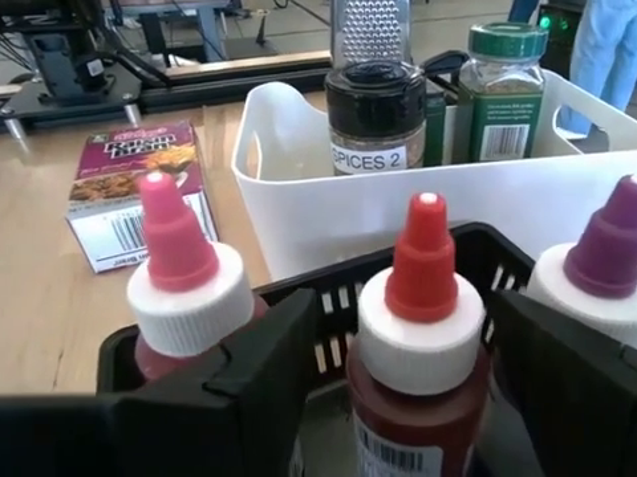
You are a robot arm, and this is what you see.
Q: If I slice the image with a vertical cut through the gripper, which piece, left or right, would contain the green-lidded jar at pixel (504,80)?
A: Right
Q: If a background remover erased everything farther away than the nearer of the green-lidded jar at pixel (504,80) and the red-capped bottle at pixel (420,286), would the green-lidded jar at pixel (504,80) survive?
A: No
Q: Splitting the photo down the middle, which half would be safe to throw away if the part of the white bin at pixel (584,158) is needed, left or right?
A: Left
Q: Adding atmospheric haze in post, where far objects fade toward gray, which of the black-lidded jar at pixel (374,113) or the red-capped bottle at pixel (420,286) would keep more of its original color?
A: The red-capped bottle
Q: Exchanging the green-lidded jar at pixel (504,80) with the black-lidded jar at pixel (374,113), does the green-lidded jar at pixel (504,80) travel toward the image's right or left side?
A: Left
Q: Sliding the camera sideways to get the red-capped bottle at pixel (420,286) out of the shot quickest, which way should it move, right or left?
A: Left
